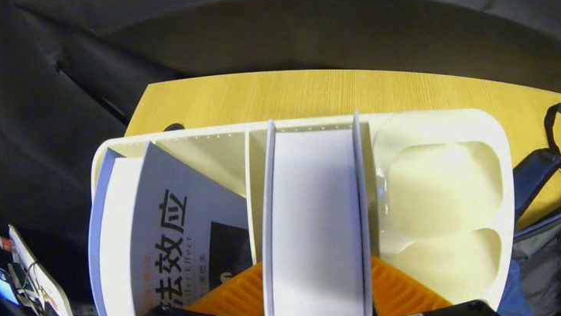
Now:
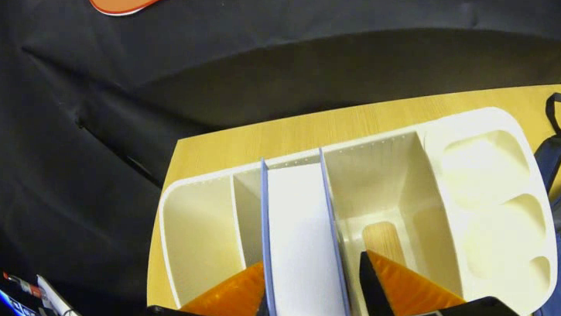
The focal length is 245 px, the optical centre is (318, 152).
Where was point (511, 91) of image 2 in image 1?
[513, 88]
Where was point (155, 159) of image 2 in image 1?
[127, 100]
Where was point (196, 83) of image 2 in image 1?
[167, 31]
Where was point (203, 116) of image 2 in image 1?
[174, 63]
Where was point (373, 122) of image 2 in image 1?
[347, 91]
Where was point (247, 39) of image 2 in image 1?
out of view
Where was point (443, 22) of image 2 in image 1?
out of view
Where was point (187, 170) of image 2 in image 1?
[153, 115]
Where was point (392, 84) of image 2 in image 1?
[378, 53]
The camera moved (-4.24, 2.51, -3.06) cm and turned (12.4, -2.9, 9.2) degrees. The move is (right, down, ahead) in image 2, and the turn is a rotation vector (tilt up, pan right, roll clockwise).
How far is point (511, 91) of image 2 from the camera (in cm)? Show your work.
Match in image 1: (513, 88)
Lens distortion: too large to triangulate
Depth by eye: about 40.6 cm
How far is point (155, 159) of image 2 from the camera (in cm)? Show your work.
Match in image 1: (127, 100)
Lens distortion: too large to triangulate
Depth by eye: about 58.8 cm
